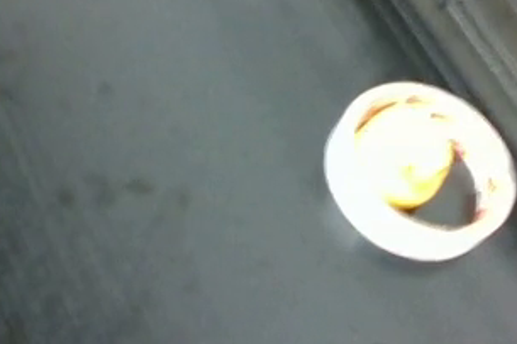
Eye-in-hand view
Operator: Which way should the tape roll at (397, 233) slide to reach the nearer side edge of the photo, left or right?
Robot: right
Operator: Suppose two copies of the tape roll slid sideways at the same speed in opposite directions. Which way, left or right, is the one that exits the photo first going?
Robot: right
